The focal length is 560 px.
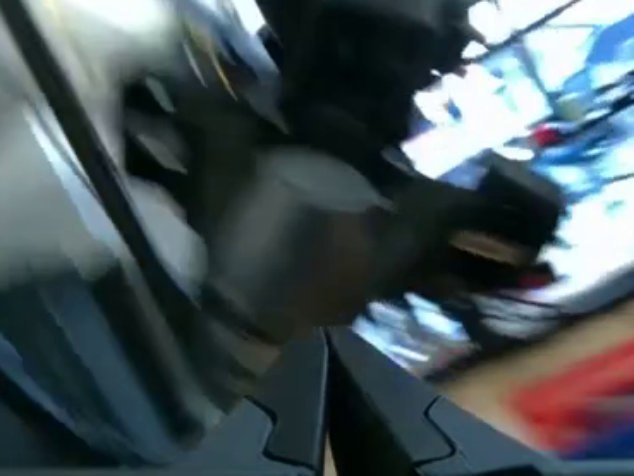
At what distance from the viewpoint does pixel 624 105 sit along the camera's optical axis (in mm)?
3626

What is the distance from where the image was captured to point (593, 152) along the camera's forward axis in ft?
11.969

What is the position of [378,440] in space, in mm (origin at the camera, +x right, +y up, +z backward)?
(8, -26, -72)

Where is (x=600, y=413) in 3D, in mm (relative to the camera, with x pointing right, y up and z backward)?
(227, -141, -458)

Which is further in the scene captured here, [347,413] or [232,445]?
[347,413]

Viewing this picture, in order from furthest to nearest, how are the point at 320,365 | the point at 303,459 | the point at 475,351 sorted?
the point at 475,351
the point at 320,365
the point at 303,459

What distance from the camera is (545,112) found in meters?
3.733

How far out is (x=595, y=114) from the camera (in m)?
3.666

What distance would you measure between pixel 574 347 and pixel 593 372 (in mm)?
197

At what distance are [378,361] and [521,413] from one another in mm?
457

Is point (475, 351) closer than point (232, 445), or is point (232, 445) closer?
point (232, 445)

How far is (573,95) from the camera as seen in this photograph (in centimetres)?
369.6

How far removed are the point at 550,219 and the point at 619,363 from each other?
340 millimetres

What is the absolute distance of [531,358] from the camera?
711mm

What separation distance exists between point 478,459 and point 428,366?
75.8cm

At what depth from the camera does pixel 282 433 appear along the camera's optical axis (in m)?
0.064

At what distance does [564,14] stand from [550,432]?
152.88 inches

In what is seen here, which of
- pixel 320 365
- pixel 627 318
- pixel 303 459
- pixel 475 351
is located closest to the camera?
pixel 303 459

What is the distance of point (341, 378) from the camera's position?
0.089m

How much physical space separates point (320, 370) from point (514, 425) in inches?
21.87

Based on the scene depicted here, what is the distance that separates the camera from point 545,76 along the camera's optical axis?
3.750 m

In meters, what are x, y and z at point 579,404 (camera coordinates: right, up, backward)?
(0.224, -0.143, -0.486)
